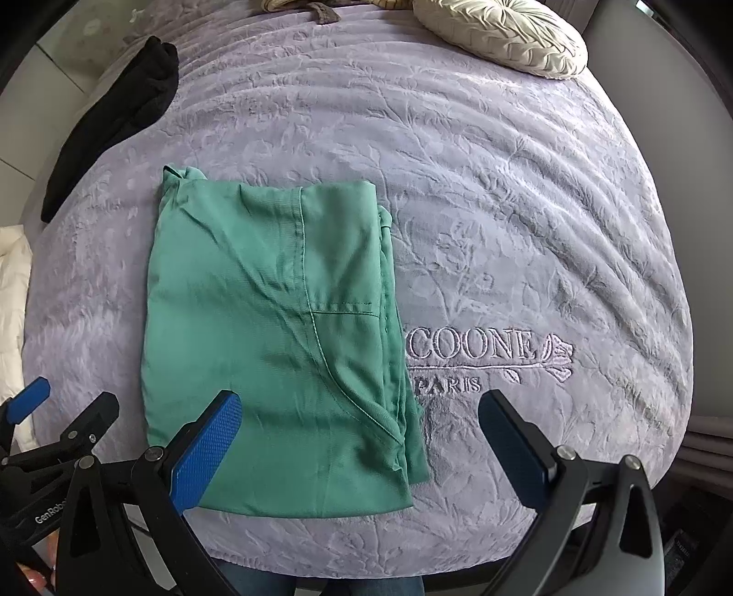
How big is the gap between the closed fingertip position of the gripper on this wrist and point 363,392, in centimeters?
7.4

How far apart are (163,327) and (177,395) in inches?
2.53

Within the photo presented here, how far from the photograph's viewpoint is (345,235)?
224mm

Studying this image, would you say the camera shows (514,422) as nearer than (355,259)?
Yes

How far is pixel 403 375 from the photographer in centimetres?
21.9

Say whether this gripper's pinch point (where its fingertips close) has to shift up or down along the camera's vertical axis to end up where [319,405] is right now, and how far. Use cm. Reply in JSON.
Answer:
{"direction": "down", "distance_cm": 3.3}

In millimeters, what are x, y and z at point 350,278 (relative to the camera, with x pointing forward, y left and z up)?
(215, 6, 27)

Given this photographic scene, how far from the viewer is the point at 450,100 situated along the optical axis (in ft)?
0.90

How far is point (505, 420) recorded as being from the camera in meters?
0.09

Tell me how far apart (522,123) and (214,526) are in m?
0.60

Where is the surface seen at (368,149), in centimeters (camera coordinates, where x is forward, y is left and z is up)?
(27.6, -1.2, 18.4)

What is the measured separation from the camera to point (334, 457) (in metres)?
0.20

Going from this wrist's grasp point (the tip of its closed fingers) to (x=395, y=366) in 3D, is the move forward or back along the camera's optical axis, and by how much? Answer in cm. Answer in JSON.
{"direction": "forward", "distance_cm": 8.7}

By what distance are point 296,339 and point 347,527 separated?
6.85 inches

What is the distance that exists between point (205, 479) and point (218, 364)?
0.15m

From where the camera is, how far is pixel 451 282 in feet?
0.82

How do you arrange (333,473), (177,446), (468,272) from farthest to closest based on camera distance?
(468,272), (333,473), (177,446)

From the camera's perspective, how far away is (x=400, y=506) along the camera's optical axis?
18.8 cm

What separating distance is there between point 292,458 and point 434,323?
168 millimetres

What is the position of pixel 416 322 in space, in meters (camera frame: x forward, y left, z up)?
(0.248, -0.052, -0.007)

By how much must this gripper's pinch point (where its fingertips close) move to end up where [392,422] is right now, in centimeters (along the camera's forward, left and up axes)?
(6.5, -2.4, -4.3)

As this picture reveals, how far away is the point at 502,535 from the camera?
179 mm

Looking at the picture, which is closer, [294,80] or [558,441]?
[558,441]

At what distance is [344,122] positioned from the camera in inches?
11.17

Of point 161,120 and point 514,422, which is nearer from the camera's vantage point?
point 514,422

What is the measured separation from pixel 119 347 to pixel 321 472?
291mm

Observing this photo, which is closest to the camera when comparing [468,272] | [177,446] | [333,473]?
[177,446]
